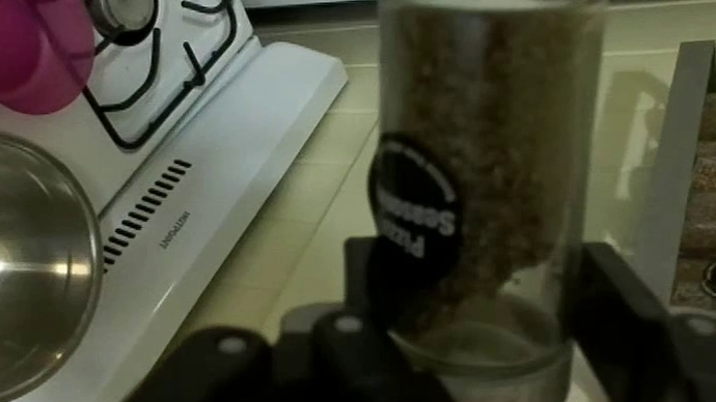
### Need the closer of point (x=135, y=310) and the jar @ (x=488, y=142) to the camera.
Pretty sure it's the jar @ (x=488, y=142).

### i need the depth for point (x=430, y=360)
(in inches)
Depth: 6 in.

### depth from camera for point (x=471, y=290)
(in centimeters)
I'd estimate 14 cm.

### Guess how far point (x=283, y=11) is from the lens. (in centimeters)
Roughly 101 cm from the viewpoint.

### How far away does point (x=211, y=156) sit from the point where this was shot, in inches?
Looks like 31 in.

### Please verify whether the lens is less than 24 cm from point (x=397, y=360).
yes

